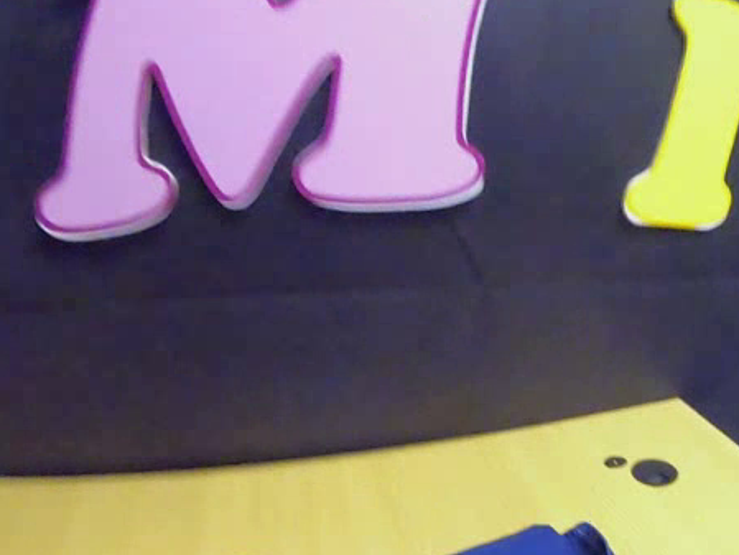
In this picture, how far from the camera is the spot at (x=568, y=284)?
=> approx. 468 millimetres
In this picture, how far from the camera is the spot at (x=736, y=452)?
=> approx. 476 millimetres
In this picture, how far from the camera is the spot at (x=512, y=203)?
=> approx. 421 millimetres
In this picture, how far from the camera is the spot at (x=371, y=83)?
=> approx. 354 millimetres
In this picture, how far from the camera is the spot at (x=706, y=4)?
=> approx. 356 millimetres
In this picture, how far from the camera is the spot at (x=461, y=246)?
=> approx. 433 millimetres
